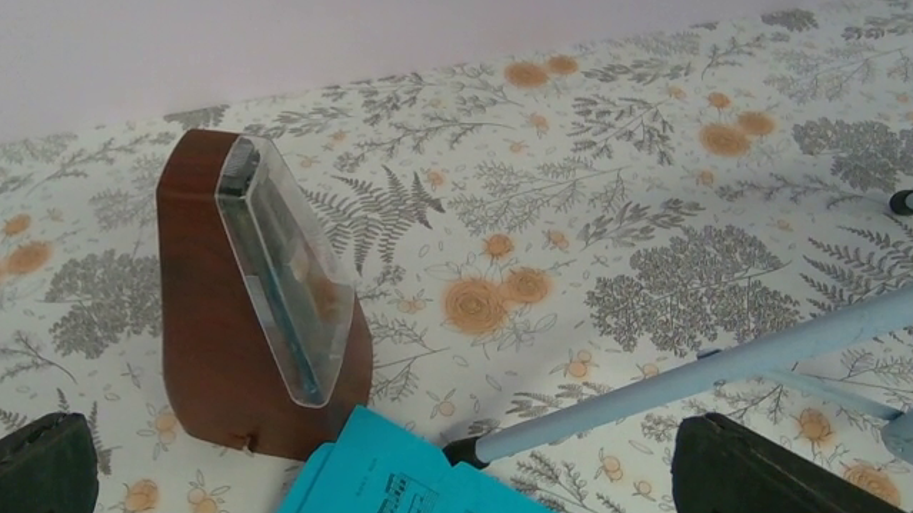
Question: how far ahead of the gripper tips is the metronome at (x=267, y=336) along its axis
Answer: 6.3 inches

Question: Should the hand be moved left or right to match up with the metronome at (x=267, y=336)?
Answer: left

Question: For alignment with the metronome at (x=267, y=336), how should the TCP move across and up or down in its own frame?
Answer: 2.1 inches left; 3.7 inches down

